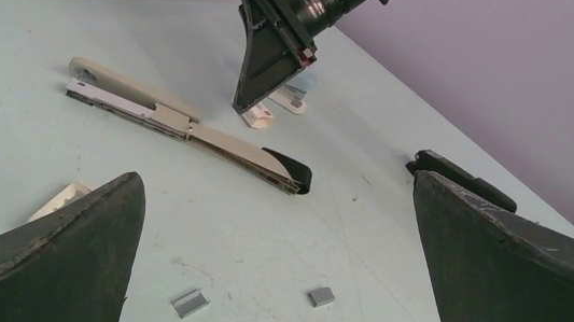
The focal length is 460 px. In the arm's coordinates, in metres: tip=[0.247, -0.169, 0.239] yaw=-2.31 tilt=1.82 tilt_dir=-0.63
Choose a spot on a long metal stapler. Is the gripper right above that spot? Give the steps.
Long metal stapler: pixel (101, 87)
Spot straight below the gripper: below the image
Error right in the image: about -0.125 m
Error up in the image: about 0.331 m
Image right, in the arm's axes = (cos(yaw), sin(yaw)) = (cos(-2.31), sin(-2.31)) = (-0.674, -0.739)
Image up, in the arm's axes = (-sin(yaw), cos(yaw)) = (0.739, -0.674)
Move = error right * image right + error up * image up = -0.125 * (-0.674, -0.739) + 0.331 * (0.739, -0.674) = (0.329, -0.131) m
New position = tip + move = (0.247, -0.169) + (0.329, -0.131) = (0.576, -0.300) m
Length of the move = sqrt(0.329^2 + (-0.131)^2) = 0.354 m
Lined up (within 0.02 m)? 0.354 >= 0.02, so no
